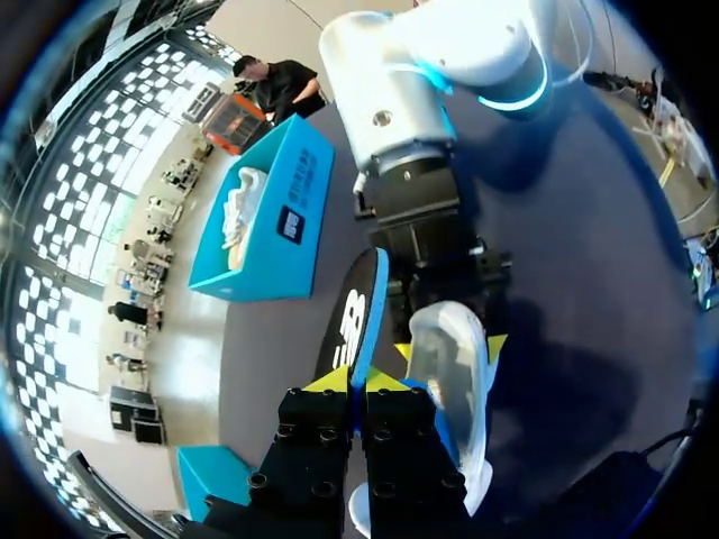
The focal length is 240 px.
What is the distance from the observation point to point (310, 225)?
1.396ft

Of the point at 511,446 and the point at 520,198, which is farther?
the point at 520,198

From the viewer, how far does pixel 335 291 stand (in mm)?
381

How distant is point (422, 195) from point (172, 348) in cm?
502.5

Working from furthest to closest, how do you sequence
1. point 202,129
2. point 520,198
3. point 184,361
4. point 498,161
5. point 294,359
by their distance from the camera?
point 184,361, point 202,129, point 294,359, point 498,161, point 520,198

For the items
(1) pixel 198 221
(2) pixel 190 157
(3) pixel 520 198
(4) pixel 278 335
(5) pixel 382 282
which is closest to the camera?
(5) pixel 382 282

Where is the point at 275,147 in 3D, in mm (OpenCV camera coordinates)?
(-206, -322, 513)

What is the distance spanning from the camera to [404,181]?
0.172m

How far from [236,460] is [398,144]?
0.662m

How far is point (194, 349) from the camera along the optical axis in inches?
106.77

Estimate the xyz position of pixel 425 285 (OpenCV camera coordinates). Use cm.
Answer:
(8.8, 1.4, 29.9)

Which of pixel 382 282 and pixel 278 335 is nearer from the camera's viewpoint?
pixel 382 282

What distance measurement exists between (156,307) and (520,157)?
6858 mm

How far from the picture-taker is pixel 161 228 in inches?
201.66

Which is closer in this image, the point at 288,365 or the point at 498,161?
the point at 498,161

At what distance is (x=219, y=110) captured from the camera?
2235mm

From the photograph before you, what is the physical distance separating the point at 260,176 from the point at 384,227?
1.560 ft

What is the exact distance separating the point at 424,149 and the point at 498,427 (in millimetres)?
288

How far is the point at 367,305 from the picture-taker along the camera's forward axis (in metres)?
0.111

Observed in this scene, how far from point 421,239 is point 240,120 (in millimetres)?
3535

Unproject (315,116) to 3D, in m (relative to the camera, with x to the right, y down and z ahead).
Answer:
(-0.147, -0.553, 0.684)

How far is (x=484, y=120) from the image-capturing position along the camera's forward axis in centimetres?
30.9

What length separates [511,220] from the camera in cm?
25.2
